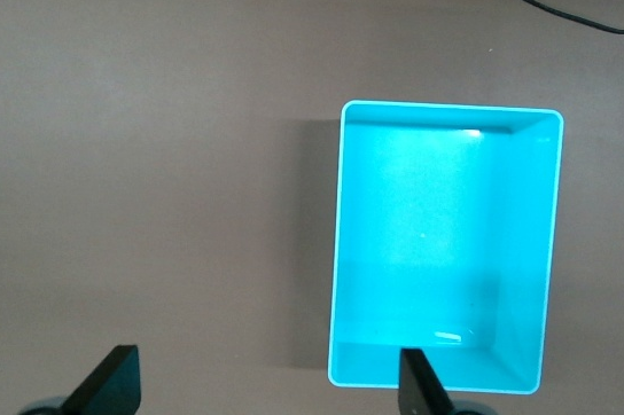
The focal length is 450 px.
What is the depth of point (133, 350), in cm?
14.6
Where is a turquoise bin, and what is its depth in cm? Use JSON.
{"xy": [450, 186], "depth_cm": 58.2}
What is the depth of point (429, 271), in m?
0.590
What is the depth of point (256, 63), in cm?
57.4
